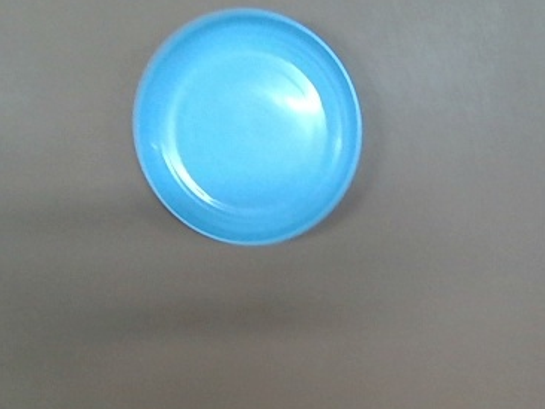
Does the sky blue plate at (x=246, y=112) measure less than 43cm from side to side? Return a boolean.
True
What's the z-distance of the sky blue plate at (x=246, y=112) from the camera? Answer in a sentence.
The sky blue plate at (x=246, y=112) is at a depth of 51.0cm.
